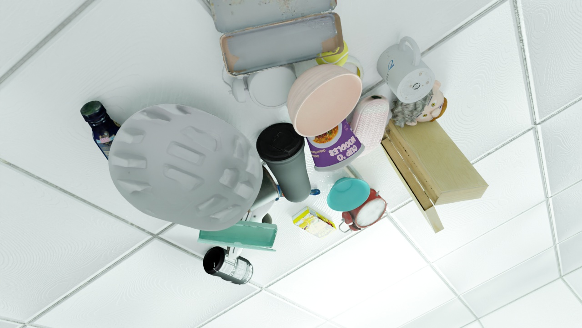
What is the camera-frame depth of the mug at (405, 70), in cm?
85.7
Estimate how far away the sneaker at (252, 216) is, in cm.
108.4
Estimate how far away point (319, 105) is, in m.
0.749
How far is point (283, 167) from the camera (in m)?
0.921
